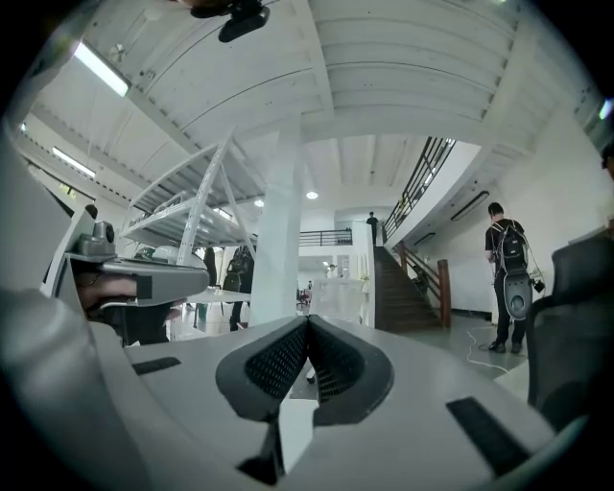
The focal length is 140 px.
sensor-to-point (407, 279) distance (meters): 3.49
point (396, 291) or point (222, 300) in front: point (222, 300)
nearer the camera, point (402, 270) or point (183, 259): point (183, 259)
